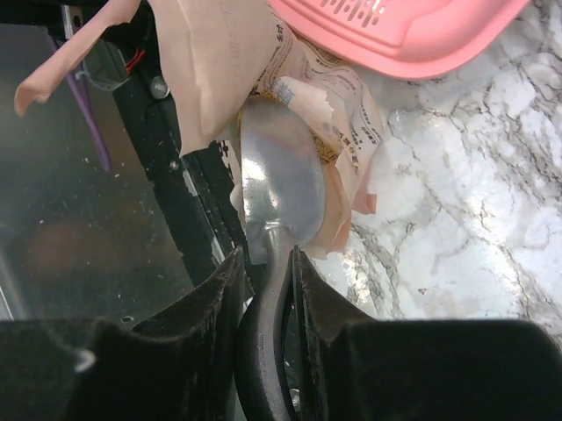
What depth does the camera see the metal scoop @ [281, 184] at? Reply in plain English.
Seen from the camera, the metal scoop @ [281, 184] lies at a depth of 0.157 m.
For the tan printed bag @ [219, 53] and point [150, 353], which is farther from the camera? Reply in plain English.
When the tan printed bag @ [219, 53] and point [150, 353] are compared by camera distance, the farther is the tan printed bag @ [219, 53].
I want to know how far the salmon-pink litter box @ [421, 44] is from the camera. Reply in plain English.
The z-distance from the camera to the salmon-pink litter box @ [421, 44] is 0.256 m.
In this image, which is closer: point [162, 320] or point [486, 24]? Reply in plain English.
When point [162, 320] and point [486, 24] are compared by distance to the camera, the closer is point [162, 320].
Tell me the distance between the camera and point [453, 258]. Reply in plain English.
The camera depth at point [453, 258] is 0.353 m.
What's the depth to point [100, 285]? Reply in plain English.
The camera depth at point [100, 285] is 0.520 m.
